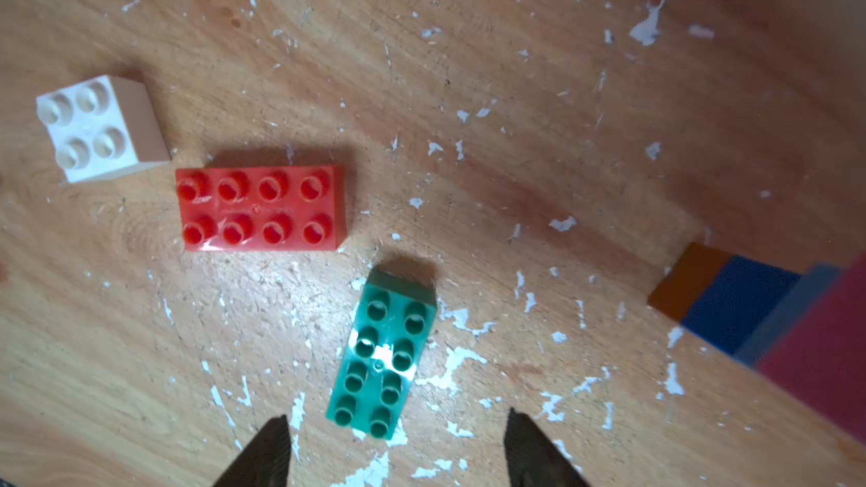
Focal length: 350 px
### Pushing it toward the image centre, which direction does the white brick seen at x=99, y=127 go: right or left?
right

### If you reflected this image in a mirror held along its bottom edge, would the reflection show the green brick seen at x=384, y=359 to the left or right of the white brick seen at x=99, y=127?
right

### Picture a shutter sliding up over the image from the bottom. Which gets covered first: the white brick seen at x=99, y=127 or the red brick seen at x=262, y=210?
the red brick

